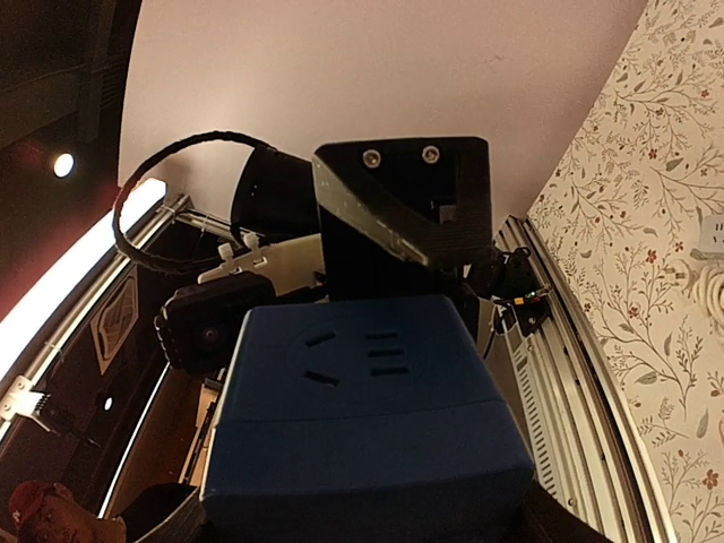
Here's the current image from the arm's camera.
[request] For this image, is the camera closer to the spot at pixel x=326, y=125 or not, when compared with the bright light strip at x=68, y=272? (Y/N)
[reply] N.
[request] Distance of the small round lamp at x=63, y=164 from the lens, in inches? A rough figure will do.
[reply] About 73 in.
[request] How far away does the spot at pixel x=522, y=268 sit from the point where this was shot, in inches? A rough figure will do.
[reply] About 27 in.
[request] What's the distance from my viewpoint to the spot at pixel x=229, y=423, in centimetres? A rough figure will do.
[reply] About 7 cm.
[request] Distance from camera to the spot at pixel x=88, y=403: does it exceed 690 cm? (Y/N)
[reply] N.
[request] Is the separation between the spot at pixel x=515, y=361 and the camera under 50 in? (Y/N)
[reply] Y.
